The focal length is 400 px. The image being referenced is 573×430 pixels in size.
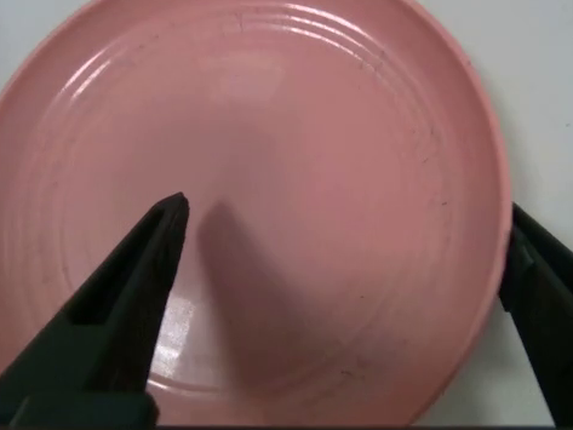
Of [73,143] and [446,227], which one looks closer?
[446,227]

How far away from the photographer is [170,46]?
13.4cm

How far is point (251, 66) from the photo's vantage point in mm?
129

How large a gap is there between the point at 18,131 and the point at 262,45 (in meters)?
0.085

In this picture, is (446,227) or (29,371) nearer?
(29,371)

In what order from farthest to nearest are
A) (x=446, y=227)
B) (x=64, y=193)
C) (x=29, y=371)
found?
(x=64, y=193)
(x=446, y=227)
(x=29, y=371)

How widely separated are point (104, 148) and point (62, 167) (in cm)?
1.5

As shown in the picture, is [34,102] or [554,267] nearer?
[554,267]

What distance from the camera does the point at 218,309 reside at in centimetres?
12.0

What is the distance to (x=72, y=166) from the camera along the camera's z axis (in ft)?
0.438

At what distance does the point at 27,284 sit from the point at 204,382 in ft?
0.207

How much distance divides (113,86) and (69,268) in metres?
0.062

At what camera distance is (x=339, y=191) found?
11.7 centimetres

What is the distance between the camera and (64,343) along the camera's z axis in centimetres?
7.2

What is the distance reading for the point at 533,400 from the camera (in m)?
0.101

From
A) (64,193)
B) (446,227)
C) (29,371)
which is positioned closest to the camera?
(29,371)

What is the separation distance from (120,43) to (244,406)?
12.3 cm

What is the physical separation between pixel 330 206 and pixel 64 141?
9.1cm

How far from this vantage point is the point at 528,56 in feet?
0.374

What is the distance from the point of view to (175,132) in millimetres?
132

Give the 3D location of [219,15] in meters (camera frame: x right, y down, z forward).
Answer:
(-0.022, -0.066, 0.131)

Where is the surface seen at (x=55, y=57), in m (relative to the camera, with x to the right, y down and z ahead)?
(-0.076, -0.052, 0.132)

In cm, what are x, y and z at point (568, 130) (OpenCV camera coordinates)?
(7.9, -2.4, 10.7)
